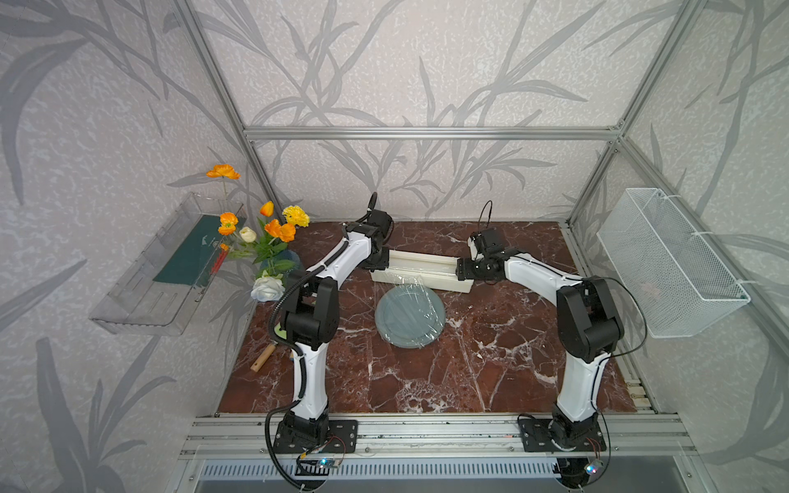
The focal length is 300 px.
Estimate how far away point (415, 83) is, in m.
0.869
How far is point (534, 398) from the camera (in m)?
0.814
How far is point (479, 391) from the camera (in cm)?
82.0
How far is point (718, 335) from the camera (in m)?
0.677
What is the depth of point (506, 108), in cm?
92.4
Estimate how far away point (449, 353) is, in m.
0.890
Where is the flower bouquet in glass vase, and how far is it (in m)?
(271, 249), 0.854 m
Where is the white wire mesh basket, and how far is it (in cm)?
(679, 280), 63.2 cm
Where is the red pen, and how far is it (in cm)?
(221, 259), 70.8 cm
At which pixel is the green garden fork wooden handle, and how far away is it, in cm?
(267, 352), 86.8 cm
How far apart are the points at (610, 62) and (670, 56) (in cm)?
13.7
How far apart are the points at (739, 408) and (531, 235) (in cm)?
70.9
